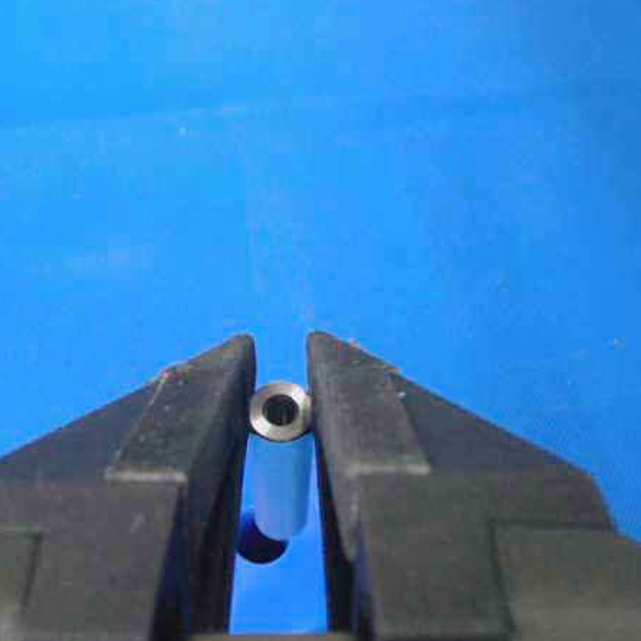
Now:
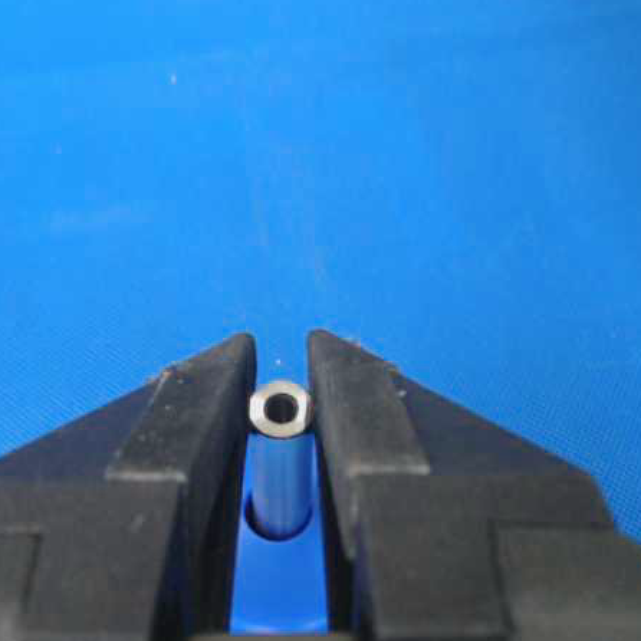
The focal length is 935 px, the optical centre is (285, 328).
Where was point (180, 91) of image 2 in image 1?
[190, 141]
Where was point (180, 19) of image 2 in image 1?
[191, 71]
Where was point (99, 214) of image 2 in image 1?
[113, 257]
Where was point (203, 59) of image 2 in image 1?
[212, 110]
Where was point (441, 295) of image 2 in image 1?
[424, 340]
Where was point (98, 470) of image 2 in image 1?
on the gripper
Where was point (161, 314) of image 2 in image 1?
[168, 352]
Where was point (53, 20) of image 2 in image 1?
[74, 70]
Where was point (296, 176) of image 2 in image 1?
[295, 224]
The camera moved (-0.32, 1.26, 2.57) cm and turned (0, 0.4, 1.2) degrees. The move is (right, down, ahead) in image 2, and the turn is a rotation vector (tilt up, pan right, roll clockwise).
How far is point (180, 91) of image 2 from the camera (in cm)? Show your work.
Same point in image 1: (190, 141)
Lens distortion: small
Corrected for the turn = (190, 141) rotated by (0, -0.4, -1.2) degrees = (180, 143)
Shift in y = 143 - 91 = 52 px
Pixels from centre = 143 - 328 = -185 px
Depth = (focal length * move down - pixels from centre * move ahead) / shift = (935 * 1.26 - (-185) * 2.57) / 52 = (1178.1 - (-475.45)) / 52 = 1653.55 / 52 = 31.8 cm
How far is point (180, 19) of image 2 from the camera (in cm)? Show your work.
Same point in image 1: (191, 71)
Lens distortion: small
Corrected for the turn = (191, 71) rotated by (0, -0.4, -1.2) degrees = (179, 73)
Shift in y = 73 - 19 = 54 px
Pixels from centre = 73 - 328 = -255 px
Depth = (focal length * move down - pixels from centre * move ahead) / shift = (935 * 1.26 - (-255) * 2.57) / 54 = (1178.1 - (-655.35)) / 54 = 1833.45 / 54 = 34.0 cm
